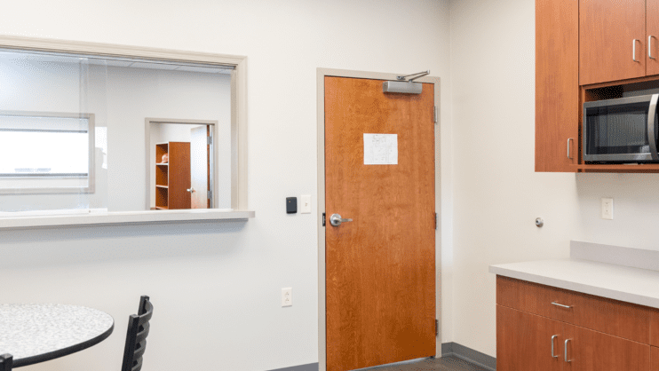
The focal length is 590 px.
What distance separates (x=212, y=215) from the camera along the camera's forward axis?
3.40m

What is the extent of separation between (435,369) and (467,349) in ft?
1.09

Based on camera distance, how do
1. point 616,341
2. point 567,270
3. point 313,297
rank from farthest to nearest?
point 313,297, point 567,270, point 616,341

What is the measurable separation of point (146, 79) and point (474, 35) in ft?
10.9

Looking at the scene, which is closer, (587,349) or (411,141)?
(587,349)

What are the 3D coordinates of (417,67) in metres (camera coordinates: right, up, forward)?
(0.62, 0.83, 4.16)

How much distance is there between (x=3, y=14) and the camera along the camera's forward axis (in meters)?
2.94

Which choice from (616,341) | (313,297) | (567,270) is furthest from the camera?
(313,297)

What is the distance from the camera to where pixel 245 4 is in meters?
3.55

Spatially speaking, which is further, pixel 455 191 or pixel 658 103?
pixel 455 191

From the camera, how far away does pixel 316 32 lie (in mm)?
3786

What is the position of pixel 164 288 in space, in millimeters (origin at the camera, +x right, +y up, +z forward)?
(-940, -590, 3339)

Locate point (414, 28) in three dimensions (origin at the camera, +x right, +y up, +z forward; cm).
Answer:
(59, 110, 413)

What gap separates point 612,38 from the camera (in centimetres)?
274

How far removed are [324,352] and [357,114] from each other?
5.16ft

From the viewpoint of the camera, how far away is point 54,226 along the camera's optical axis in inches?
119

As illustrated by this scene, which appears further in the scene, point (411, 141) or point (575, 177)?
point (411, 141)

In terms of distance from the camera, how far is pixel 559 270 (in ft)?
9.67

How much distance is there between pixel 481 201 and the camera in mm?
4029

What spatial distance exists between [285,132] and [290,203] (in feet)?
1.47

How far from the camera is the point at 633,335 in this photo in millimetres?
2398

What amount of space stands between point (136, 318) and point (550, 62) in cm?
235

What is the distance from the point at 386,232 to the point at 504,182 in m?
0.84
